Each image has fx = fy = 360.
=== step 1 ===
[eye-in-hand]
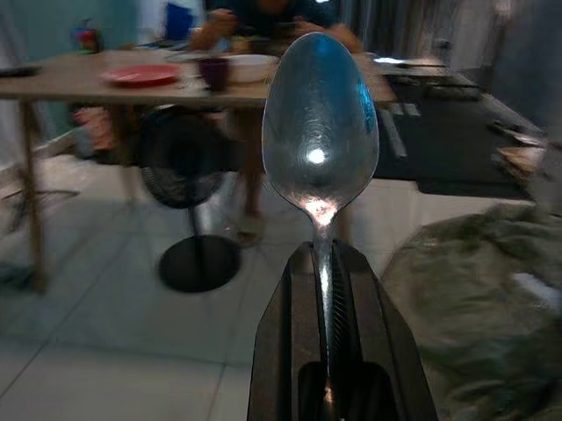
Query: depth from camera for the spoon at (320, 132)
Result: Roughly 122mm from the viewpoint.
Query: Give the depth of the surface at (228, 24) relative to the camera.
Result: The camera is 1182mm from the surface at (228, 24).
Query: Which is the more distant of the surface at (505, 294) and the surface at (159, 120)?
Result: My answer is the surface at (159, 120).
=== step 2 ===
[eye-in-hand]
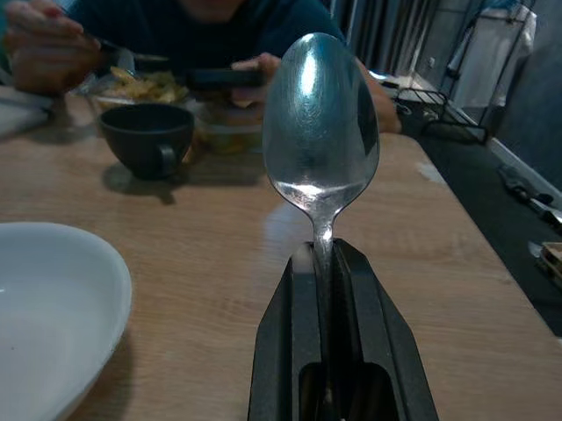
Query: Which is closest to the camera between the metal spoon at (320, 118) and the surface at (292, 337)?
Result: It's the surface at (292, 337).
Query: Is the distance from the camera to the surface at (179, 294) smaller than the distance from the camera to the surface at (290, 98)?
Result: No.
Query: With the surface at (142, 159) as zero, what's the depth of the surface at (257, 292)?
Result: Depth difference is -94mm.
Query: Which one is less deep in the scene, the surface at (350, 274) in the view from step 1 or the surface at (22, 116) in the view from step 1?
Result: The nearer one is the surface at (350, 274) in the view from step 1.
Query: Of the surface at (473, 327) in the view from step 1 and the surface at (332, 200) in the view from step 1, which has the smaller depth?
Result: The surface at (332, 200) in the view from step 1 is closer to the camera.
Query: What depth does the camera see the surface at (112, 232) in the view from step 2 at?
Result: 308mm, roughly.
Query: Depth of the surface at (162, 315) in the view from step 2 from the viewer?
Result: About 235mm.
